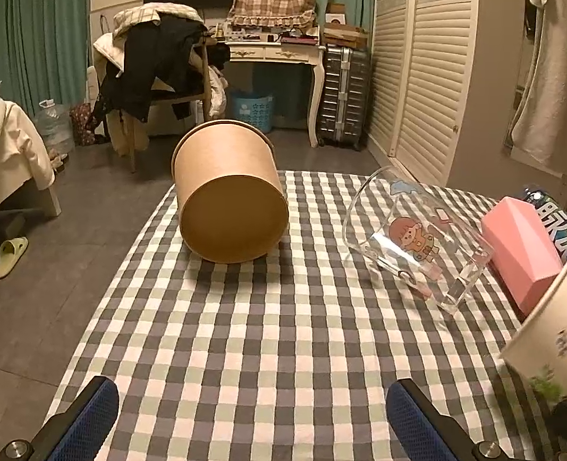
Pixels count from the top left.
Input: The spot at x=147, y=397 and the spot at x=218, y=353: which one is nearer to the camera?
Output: spot at x=147, y=397
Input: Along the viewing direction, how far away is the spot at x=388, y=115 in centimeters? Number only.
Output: 183.8
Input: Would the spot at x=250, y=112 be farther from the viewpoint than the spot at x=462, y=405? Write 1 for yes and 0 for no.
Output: 1
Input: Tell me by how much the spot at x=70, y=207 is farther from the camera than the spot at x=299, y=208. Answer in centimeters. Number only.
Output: 100.3
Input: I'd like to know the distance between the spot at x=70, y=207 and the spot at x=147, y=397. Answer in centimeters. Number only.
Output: 151.1
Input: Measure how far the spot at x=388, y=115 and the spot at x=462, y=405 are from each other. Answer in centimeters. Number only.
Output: 195.5
